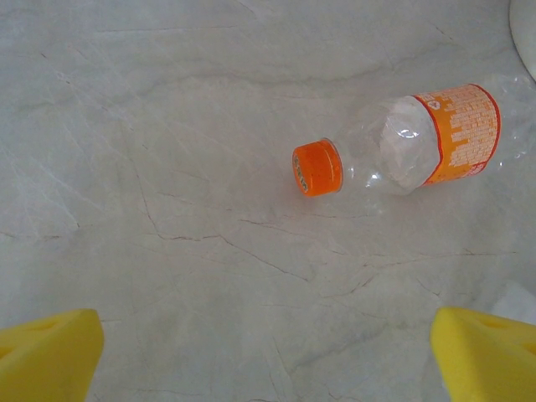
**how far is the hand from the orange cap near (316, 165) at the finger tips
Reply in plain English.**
About 4.2 in from the orange cap near (316, 165).

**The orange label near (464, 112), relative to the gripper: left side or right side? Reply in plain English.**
Confirmed: right.

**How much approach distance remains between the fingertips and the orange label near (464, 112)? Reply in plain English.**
That'd be 4.5 in.

